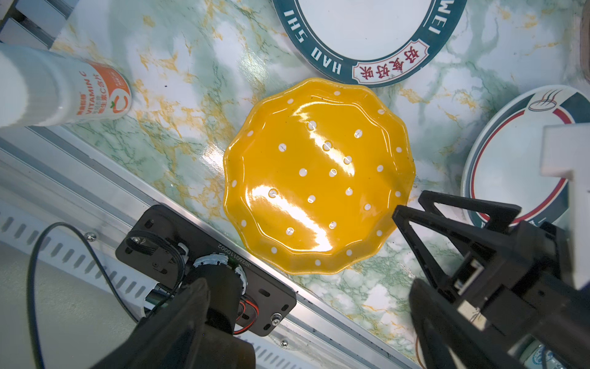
* **camera-to-point at (245, 263) distance (centimeters):** 24.3
* **depth reading for the yellow white-dotted scalloped plate near (315, 179) (centimeters):** 22.8
* **sensor-to-point at (262, 282) distance (centimeters):** 24.9
* **the point at (109, 44) camera depth (centimeters):** 17.7
* **line length the point at (110, 355) to the yellow white-dotted scalloped plate near (315, 179) (centimeters):** 18.8
* **camera-to-point at (461, 119) distance (centimeters):** 23.8
